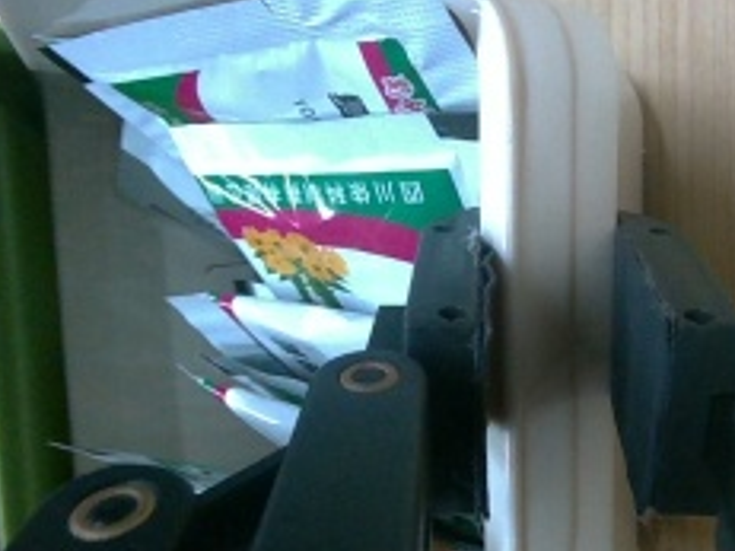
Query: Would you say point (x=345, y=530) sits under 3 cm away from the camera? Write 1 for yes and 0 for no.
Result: 0
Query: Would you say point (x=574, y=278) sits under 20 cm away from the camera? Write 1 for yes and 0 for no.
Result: 1
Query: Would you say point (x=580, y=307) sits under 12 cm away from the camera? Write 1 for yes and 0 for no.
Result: 1
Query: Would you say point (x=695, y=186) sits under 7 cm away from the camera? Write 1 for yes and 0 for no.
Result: 0
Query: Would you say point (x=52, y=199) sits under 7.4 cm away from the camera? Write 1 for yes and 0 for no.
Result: 0
